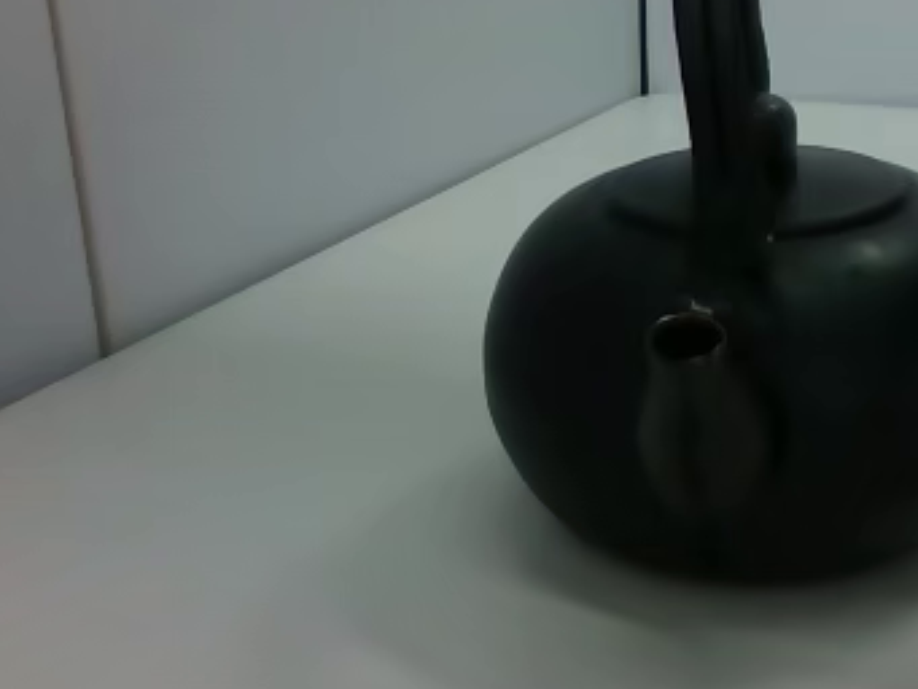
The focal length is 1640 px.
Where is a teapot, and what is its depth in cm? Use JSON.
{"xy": [768, 370], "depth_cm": 34.0}
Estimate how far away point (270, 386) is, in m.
0.522
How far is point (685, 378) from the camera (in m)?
0.323
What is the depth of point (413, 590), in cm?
39.7
